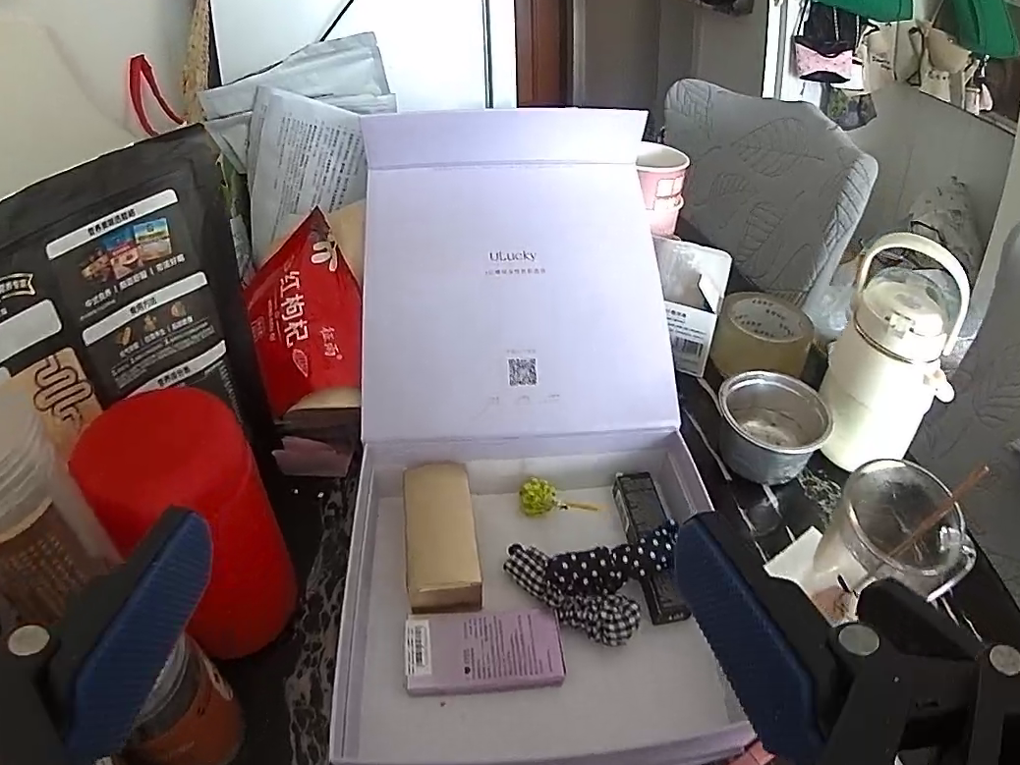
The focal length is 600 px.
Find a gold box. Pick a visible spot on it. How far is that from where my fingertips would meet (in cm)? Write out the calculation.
Where the fingertips would meet: at (435, 498), depth ≈ 13.1 cm
Gold box: at (441, 537), depth ≈ 35.7 cm
Ahead = object depth - fingertip depth = 35.7 - 13.1 = 22.6 cm
Right of the fingertips ≈ 0.3 cm
Down from the fingertips ≈ 8.6 cm
Straight-line distance = √(ahead² + right² + down²) = √(22.6² + 0.3² + 8.6²) = 24.2 cm
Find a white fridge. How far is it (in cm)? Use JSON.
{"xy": [422, 12], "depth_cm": 89.1}
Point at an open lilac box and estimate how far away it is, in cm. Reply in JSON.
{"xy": [636, 753], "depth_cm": 22.8}
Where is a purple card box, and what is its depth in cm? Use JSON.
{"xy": [483, 652], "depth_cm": 31.1}
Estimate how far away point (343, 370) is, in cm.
42.4
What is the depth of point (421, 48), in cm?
92.8
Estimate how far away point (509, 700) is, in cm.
29.8
